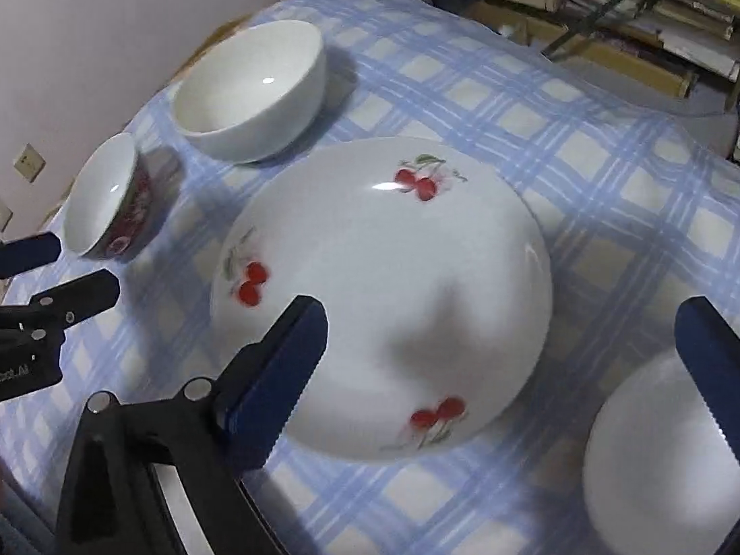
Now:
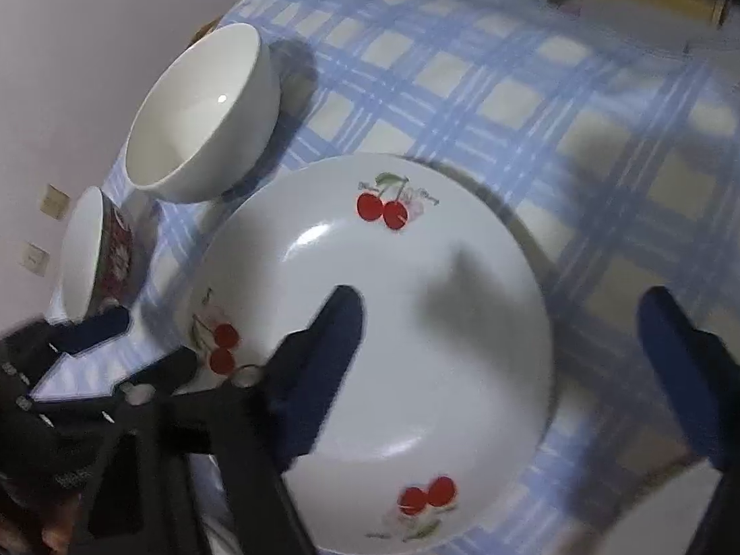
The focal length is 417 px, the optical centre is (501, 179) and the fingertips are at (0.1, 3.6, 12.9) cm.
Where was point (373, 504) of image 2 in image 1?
[385, 424]
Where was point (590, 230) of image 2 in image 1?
[576, 215]
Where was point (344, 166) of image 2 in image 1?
[389, 145]
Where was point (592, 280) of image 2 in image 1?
[577, 250]
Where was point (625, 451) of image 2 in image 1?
[602, 376]
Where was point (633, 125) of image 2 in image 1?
[612, 146]
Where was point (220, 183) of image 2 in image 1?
[259, 151]
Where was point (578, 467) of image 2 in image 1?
[568, 388]
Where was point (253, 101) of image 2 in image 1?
[310, 87]
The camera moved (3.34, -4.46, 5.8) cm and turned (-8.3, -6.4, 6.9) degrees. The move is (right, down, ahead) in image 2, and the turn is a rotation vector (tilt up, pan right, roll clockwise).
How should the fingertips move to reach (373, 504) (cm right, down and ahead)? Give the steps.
Match in image 1: (385, 424)
Lens distortion: too large to triangulate
Estimated depth ≈ 13.6 cm
Right of the camera ≈ -5.7 cm
Down from the camera ≈ 14.4 cm
Offset = (right, down, depth) − fingertips = (-5.7, 14.4, 13.6) − (0.1, 3.6, 12.9) = (-5.8, 10.8, 0.7) cm
Between the fingers? no
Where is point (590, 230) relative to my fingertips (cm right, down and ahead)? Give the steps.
Match in image 1: (576, 215)
Lens distortion: small
Corrected for the turn = (576, 215) rotated by (8.3, 6.4, -6.9) degrees = (625, 142)
Shift in y = 142 − 230 = -88 px
Pixels from centre = 142 − 179 = -37 px
Depth = (focal length × move down − pixels from centre × move ahead) / shift = (417 × (-4.46) − (-37) × 5.8) / (-88) = (-1859.82 − (-214.6)) / (-88) = -1645.22 / (-88) = 18.7 cm
Right of the camera = (x − centre x) × depth / focal length = (590 − 501) × 18.7 / 417 = 4.0 cm
Down from the camera = (y − centre y) × depth / focal length = (230 − 179) × 18.7 / 417 = 2.3 cm
Offset = (right, down, depth) − fingertips = (4.0, 2.3, 18.7) − (0.1, 3.6, 12.9) = (3.9, -1.3, 5.8) cm
Between the fingers? no
